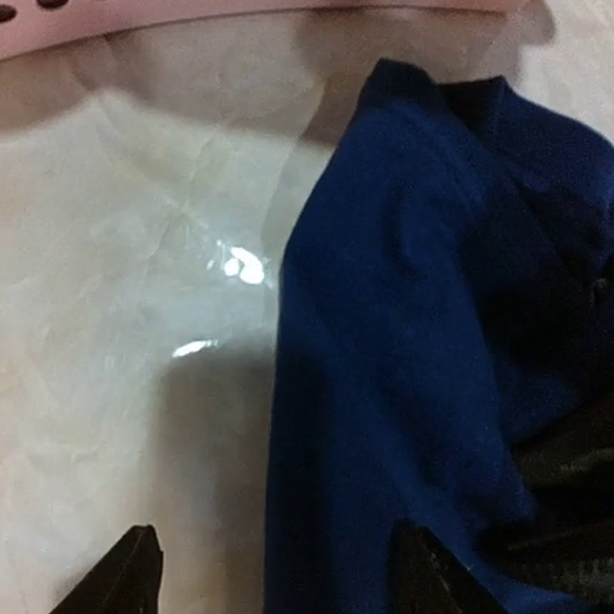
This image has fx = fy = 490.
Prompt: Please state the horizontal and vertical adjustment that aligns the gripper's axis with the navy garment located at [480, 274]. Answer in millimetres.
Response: right: 54 millimetres; up: 41 millimetres

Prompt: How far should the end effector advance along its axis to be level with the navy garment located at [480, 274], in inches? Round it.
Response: 2 inches

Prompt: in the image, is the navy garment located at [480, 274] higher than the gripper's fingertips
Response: yes

